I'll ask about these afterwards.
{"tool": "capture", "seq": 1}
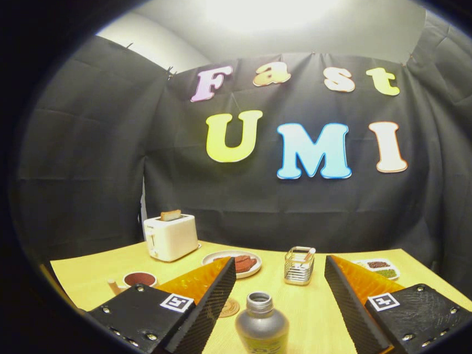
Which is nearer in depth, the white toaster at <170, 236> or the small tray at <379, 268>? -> The small tray
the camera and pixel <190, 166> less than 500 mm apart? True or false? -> False
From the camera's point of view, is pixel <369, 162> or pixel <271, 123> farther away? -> Pixel <271, 123>
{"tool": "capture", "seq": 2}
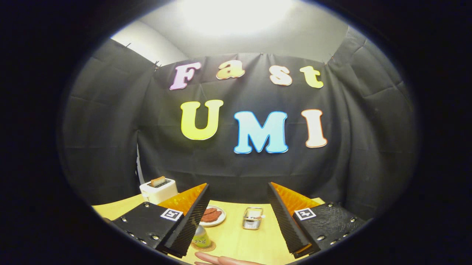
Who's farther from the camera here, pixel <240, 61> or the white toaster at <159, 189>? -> Pixel <240, 61>
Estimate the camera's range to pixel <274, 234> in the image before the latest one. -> 762 mm
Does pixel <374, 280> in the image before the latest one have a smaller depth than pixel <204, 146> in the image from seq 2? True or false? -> True
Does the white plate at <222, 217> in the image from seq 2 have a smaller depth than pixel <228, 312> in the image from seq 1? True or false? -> False
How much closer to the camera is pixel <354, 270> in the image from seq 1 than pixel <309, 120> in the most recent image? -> 620 mm
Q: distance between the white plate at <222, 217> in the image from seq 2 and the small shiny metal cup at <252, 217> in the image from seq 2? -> 140 mm
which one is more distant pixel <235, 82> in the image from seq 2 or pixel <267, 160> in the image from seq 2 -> Pixel <235, 82> in the image from seq 2
